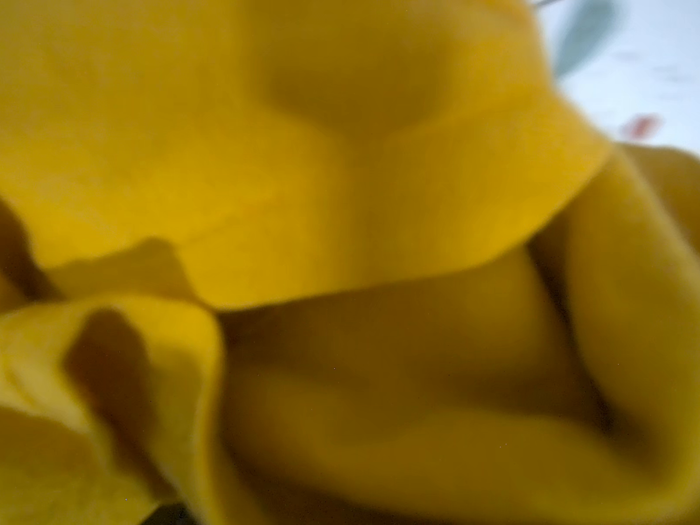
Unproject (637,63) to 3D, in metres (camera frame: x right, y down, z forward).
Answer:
(0.087, -0.056, 0.087)

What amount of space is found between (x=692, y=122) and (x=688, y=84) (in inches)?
0.42

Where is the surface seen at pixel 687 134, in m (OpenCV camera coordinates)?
(0.100, -0.035, 0.085)

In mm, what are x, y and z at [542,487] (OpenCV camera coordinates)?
(35, 38, 53)

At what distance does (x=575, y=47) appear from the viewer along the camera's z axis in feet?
0.29

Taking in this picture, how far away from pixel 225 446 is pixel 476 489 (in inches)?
2.00

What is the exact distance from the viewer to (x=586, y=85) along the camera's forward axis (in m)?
0.09

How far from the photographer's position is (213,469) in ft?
0.20

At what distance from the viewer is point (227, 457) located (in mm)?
63

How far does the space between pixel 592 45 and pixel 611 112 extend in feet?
0.07

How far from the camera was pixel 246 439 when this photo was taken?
0.06m

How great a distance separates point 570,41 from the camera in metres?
0.09

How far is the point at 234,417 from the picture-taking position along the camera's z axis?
64mm

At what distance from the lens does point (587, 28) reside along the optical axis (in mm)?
89

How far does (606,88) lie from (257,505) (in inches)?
5.50

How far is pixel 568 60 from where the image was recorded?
0.297ft
